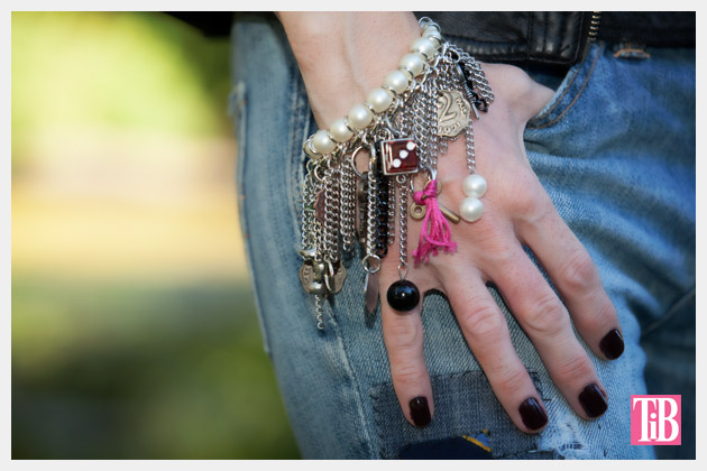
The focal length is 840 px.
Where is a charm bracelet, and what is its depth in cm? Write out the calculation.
Pixel: (389, 172)
Endpoints: (318, 326), (455, 46)
Size in the image = √((455 − 318)² + (326 − 46)²) = 312 px
Physical size ≈ 13.8 cm
Distance = focal length × physical size ÷ size in the image = 840 × 13.8 ÷ 312 = 37.2 cm
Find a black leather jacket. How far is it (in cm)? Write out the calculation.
Pixel: (524, 29)
Endpoints: (178, 16), (690, 34)
Size in the image = √((690 − 178)² + (34 − 16)²) = 512 px
Physical size ≈ 23.8 cm
Distance = focal length × physical size ÷ size in the image = 840 × 23.8 ÷ 512 = 39.0 cm
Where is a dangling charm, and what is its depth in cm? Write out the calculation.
Pixel: (432, 224)
Endpoints: (430, 177), (433, 255)
Size in the image = √((433 − 430)² + (255 − 177)²) = 78 px
Physical size ≈ 3.3 cm
Distance = focal length × physical size ÷ size in the image = 840 × 3.3 ÷ 78 = 35.5 cm
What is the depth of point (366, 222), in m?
0.38
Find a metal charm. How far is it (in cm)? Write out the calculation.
Pixel: (451, 112)
Endpoints: (450, 136), (452, 90)
Size in the image = √((452 − 450)² + (136 − 90)²) = 46 px
Physical size ≈ 2.0 cm
Distance = focal length × physical size ÷ size in the image = 840 × 2.0 ÷ 46 = 36.5 cm
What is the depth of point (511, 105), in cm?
37.9
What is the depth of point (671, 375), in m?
0.50
